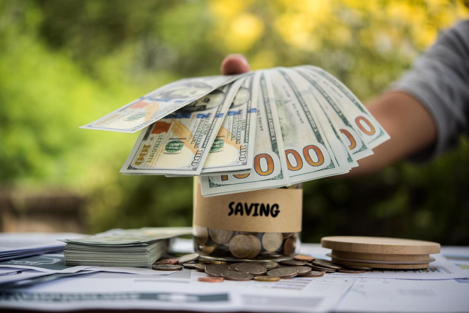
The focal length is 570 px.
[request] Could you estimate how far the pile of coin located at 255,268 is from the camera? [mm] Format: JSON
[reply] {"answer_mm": 411}
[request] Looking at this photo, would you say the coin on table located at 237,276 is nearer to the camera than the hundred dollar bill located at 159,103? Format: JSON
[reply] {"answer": true}
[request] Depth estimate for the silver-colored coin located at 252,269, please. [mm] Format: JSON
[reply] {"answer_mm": 410}
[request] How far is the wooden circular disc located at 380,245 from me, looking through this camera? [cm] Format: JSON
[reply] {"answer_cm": 43.5}
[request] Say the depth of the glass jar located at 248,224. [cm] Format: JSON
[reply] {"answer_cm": 43.2}
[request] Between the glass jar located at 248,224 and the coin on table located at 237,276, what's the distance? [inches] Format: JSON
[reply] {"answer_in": 1.9}
